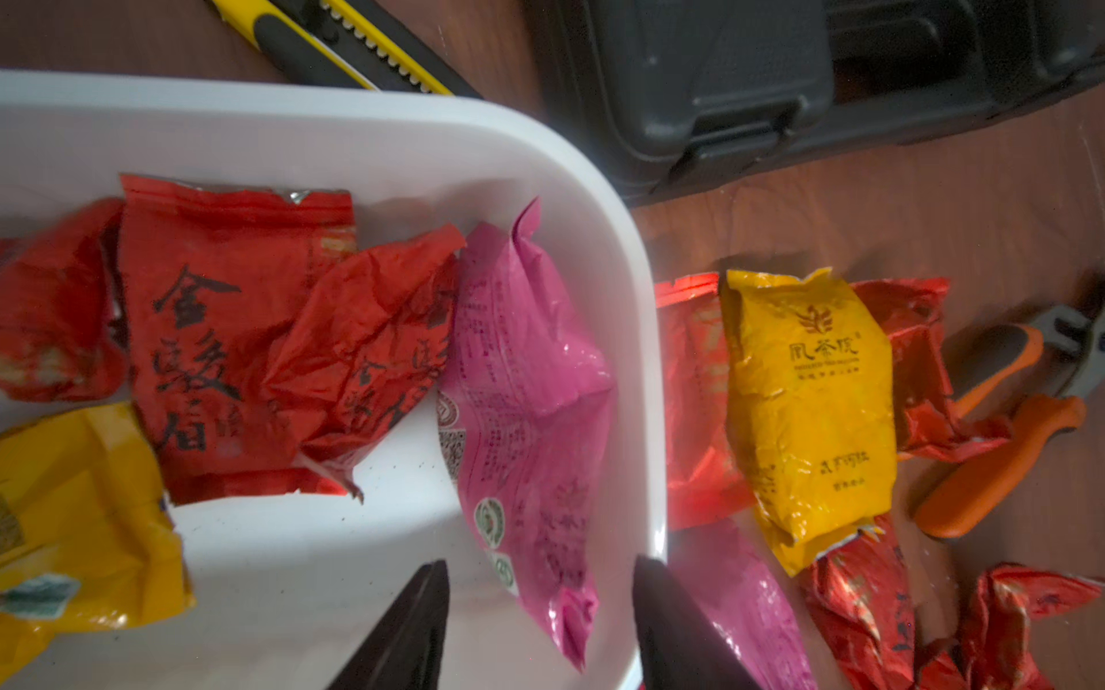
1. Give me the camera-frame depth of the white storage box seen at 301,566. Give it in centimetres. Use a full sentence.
The distance from the camera to the white storage box seen at 301,566 is 15.0 cm.
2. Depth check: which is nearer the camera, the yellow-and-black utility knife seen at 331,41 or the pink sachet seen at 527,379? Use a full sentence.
The yellow-and-black utility knife seen at 331,41 and the pink sachet seen at 527,379 differ in depth, and the closer of them is the pink sachet.
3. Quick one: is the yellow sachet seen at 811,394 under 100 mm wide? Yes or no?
yes
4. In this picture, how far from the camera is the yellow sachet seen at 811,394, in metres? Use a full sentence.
Along the camera's viewing axis, the yellow sachet seen at 811,394 is 0.150 m out.
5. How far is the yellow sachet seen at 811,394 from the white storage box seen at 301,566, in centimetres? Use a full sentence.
Measured point to point, the yellow sachet seen at 811,394 and the white storage box seen at 301,566 are 20.8 cm apart.
